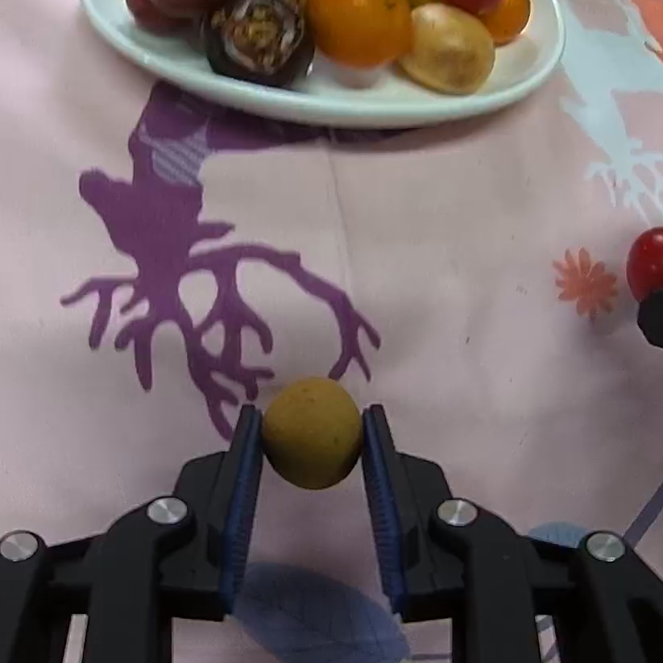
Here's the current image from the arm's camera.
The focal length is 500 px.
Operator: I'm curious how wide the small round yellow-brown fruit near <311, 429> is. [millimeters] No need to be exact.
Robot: 24mm
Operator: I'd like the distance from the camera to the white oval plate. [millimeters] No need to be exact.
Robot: 163mm
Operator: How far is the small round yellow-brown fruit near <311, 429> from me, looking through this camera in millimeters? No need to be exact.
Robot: 110mm
